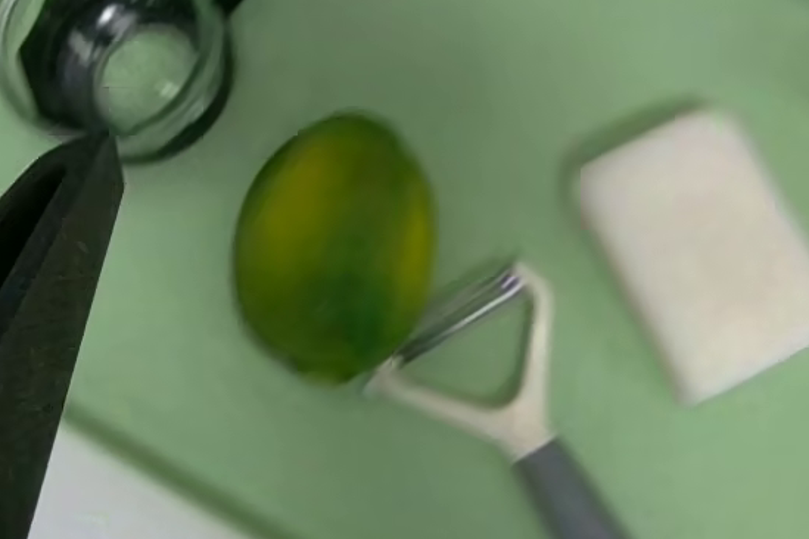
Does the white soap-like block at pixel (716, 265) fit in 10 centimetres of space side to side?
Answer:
Yep.
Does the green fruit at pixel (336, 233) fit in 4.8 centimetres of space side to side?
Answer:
Nope.
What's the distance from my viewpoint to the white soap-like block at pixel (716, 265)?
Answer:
I'd say 31.1 centimetres.
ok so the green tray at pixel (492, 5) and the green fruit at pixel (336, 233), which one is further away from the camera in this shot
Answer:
That's the green tray.
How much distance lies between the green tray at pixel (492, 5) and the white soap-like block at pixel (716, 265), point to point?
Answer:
Estimated: 12.7 centimetres.
